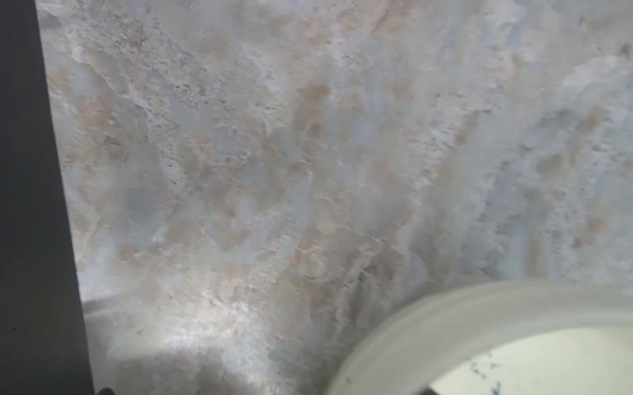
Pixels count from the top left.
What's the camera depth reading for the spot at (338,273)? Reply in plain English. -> 0.161 m, roughly.
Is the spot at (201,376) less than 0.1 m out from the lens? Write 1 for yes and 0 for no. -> 0
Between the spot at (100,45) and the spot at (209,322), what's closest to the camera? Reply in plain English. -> The spot at (100,45).
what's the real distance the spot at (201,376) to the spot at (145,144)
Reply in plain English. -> 0.082 m or so.
